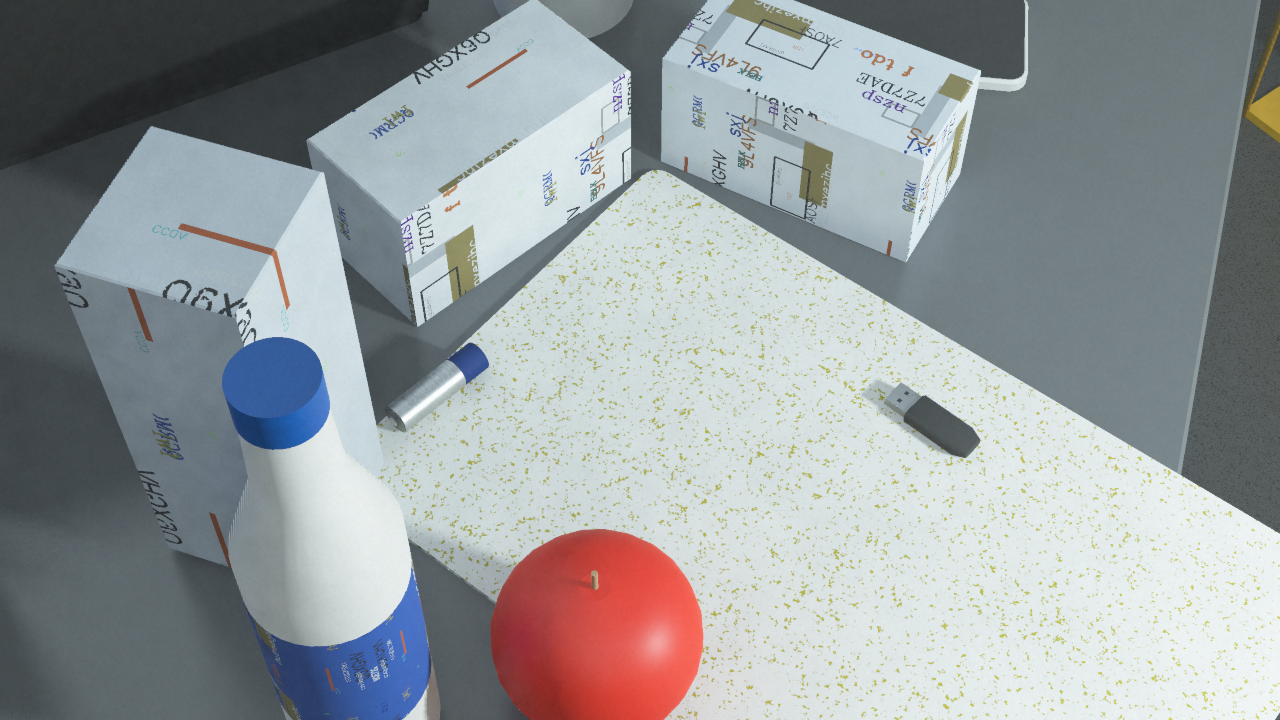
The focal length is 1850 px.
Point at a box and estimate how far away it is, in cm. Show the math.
Pixel: (817, 118)
Endpoints: (667, 53), (959, 173)
Apparent span = √((959 - 667)² + (173 - 53)²) = 316 px
Physical span ≈ 15.3 cm
Distance = focal length · physical span / apparent span = 1850 · 15.3 / 316 = 89.6 cm
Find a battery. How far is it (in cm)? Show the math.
Pixel: (437, 387)
Endpoints: (391, 422), (482, 352)
Apparent span = √((482 - 391)² + (422 - 352)²) = 115 px
Physical span ≈ 5.2 cm
Distance = focal length · physical span / apparent span = 1850 · 5.2 / 115 = 83.7 cm
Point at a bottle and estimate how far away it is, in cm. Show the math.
Pixel: (321, 552)
Endpoints: (228, 553), (403, 518)
Apparent span = √((403 - 228)² + (553 - 518)²) = 178 px
Physical span ≈ 5.9 cm
Distance = focal length · physical span / apparent span = 1850 · 5.9 / 178 = 61.3 cm
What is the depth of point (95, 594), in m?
0.772
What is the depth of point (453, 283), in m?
0.853
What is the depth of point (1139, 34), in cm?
96.8
